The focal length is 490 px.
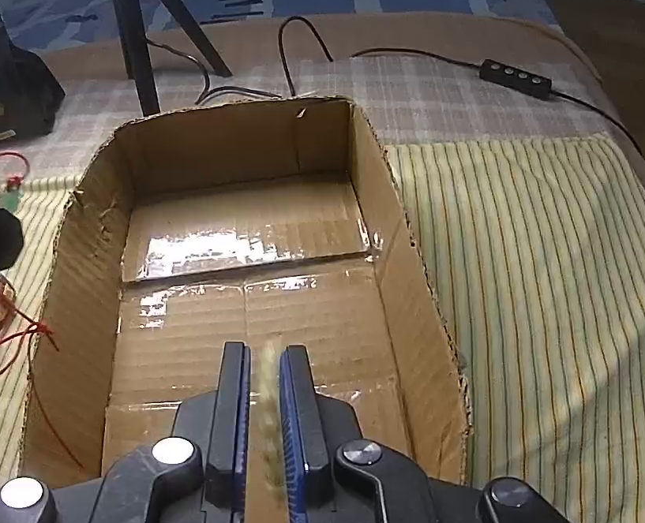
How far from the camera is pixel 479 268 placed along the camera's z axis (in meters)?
0.28

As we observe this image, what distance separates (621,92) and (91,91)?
1.16 m

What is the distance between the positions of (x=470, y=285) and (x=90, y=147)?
1.087 ft

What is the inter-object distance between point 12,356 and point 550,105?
46.8 centimetres

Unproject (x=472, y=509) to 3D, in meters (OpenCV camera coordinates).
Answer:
(0.028, 0.044, 0.076)

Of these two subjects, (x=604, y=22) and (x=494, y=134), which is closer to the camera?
(x=494, y=134)

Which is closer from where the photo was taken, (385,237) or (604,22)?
(385,237)

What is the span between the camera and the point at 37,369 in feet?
0.61

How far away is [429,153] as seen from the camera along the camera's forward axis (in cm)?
35.0

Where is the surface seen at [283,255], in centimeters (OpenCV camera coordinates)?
(-2.4, -0.3, 29.3)

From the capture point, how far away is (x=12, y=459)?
21.8 centimetres

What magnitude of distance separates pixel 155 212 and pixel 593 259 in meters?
0.29

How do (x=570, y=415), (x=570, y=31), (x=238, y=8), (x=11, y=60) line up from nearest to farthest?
(x=570, y=415) < (x=11, y=60) < (x=238, y=8) < (x=570, y=31)

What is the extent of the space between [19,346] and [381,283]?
228 millimetres

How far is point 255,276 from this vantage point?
0.28 meters

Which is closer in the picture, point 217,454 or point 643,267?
point 217,454

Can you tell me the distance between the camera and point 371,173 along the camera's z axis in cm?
28.1

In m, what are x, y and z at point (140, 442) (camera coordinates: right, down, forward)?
(-0.089, 0.094, 0.222)

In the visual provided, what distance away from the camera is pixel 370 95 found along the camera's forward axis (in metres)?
0.41

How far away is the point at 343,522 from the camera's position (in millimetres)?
72

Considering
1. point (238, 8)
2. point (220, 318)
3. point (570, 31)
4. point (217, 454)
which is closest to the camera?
point (217, 454)

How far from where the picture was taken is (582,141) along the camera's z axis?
1.138 feet

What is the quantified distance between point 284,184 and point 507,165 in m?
0.16
